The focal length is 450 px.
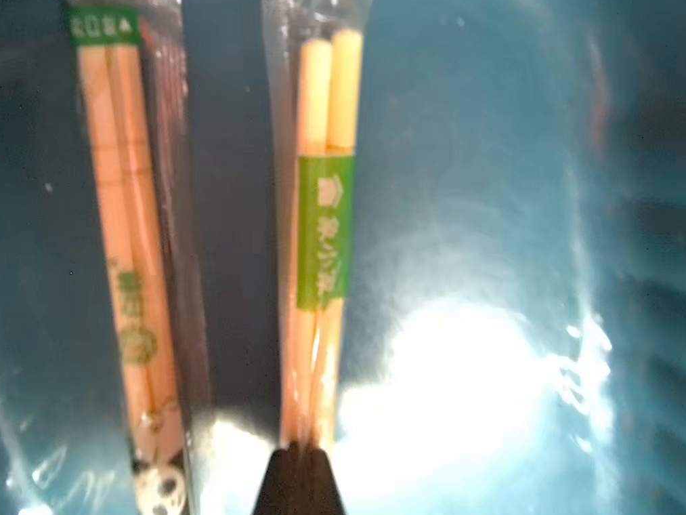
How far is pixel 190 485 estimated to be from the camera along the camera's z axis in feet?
0.328

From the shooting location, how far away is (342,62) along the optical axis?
0.079m

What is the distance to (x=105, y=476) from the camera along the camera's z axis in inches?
3.96

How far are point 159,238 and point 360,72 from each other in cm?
4.8

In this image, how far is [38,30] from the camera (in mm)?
71

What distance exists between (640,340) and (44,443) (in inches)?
5.03

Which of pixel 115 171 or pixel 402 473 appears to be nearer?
pixel 115 171

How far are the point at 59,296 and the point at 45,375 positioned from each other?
1.7 centimetres

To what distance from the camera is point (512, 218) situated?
9.5 centimetres

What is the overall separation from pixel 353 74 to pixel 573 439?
9.2cm

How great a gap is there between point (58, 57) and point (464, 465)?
115 millimetres

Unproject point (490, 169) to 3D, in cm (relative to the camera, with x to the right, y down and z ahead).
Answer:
(2.8, -1.7, 9.2)

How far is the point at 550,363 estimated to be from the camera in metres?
0.107

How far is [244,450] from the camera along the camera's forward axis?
0.334ft

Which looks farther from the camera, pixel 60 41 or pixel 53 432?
pixel 53 432

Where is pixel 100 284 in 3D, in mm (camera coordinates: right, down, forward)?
(-49, 5, 88)

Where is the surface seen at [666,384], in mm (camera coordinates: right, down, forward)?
(64, 23, 102)

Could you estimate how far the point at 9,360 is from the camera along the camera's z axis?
0.294ft

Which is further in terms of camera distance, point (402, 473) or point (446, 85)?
point (402, 473)

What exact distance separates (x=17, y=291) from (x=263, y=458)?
61mm

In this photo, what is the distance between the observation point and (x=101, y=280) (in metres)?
0.087
